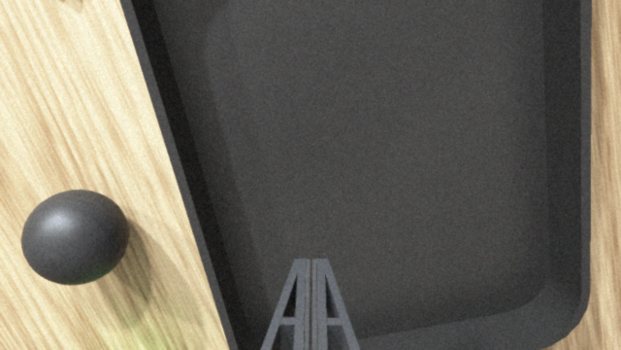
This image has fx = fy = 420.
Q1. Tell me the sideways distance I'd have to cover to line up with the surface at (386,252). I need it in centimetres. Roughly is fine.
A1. 4 to the right

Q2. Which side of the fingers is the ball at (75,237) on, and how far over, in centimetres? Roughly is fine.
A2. 9 to the left

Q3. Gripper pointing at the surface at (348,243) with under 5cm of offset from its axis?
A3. Yep

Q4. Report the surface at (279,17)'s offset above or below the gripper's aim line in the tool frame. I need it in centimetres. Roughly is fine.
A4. 7 up

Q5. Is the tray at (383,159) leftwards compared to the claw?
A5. Nope

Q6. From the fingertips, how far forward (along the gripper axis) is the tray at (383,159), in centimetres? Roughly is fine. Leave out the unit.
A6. 7

